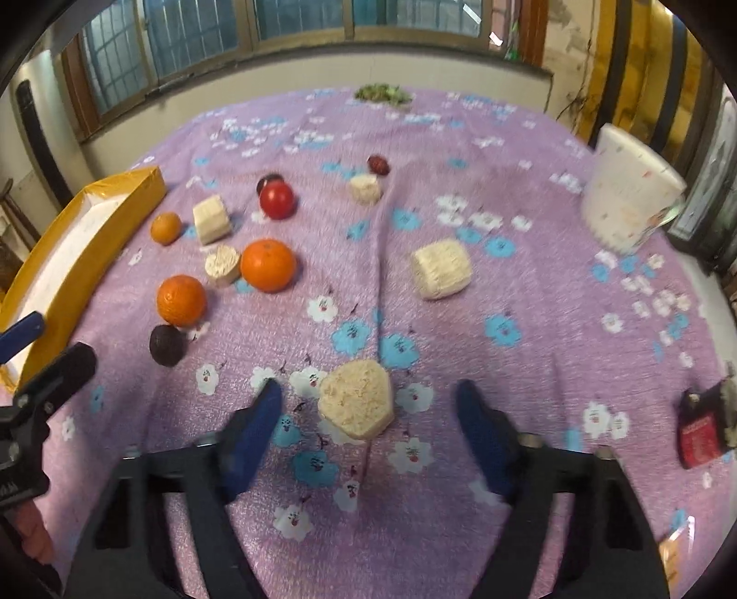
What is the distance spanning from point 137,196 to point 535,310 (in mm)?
396

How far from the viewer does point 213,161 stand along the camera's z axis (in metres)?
0.311

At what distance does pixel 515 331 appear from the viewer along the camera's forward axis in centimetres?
15.2

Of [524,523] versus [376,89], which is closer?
[524,523]

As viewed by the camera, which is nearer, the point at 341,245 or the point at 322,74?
the point at 341,245

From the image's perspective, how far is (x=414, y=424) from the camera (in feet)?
0.417

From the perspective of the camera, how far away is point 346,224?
0.210m

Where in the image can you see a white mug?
(629,198)

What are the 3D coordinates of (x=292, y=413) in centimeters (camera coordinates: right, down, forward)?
(-3.7, 5.3, 13.1)

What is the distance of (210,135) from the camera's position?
381 millimetres

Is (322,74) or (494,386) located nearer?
(494,386)

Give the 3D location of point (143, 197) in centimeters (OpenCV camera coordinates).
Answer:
(-25.9, -12.7, 23.4)

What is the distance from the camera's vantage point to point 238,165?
11.40 inches

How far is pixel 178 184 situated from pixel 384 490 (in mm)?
391

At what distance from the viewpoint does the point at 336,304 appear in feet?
0.546

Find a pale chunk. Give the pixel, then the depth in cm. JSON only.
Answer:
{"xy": [356, 399], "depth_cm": 10.5}

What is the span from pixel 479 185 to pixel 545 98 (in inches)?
49.92

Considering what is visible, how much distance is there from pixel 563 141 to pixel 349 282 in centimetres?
47.9

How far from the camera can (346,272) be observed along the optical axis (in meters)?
0.180
